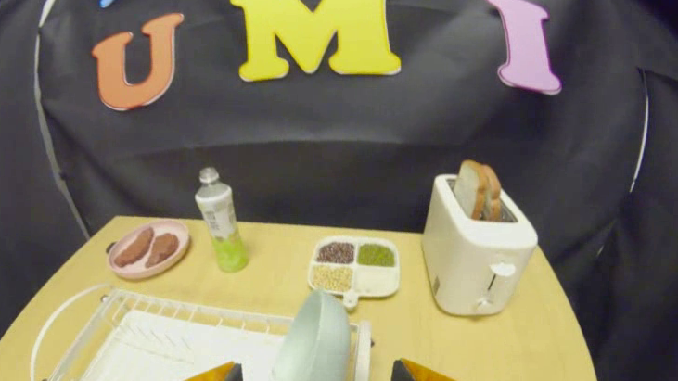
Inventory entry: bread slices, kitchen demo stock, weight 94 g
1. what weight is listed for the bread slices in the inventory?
94 g
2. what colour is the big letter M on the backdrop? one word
Yellow
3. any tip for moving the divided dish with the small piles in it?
Keep it level and move it slowly so the contents don't spill or mix.
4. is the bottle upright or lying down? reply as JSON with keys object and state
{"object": "bottle", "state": "upright"}
5. Please determine whether the bottle at (221, 221) is closer to the camera than the white toaster at (475, 258). Return a boolean.
false
